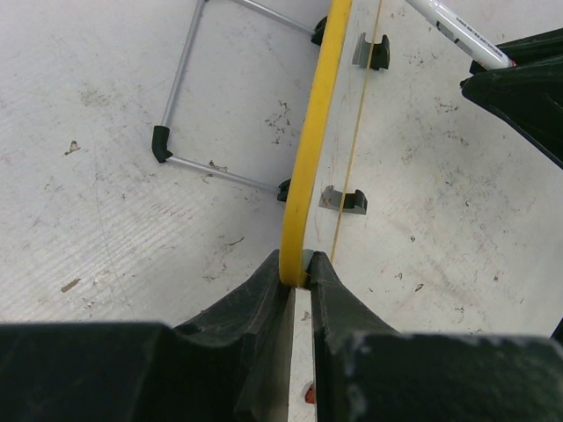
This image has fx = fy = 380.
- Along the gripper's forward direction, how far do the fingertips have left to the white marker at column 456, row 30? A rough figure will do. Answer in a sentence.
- Moving straight along its axis, the tool tip reaches the level of the white marker at column 456, row 30 after 4 inches.
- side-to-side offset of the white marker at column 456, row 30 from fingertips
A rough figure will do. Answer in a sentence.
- To line the gripper up with the white marker at column 456, row 30, it needs to move 3 inches to the right.
